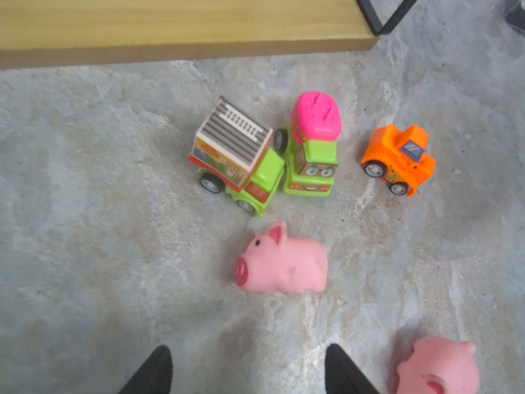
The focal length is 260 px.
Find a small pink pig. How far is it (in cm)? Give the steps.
Position in the image: (283, 263)
Endpoints: (239, 257), (326, 257)
Size in the image = 326 - 239 = 87 px
Real size: about 4.2 cm
Distance = focal length * real size / size in the image = 260 * 4.2 / 87 = 12.6 cm
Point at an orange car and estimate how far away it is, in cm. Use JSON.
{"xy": [397, 157], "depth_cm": 16.4}
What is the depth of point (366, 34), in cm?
20.6
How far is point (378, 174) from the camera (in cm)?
17.6
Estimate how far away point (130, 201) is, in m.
0.131
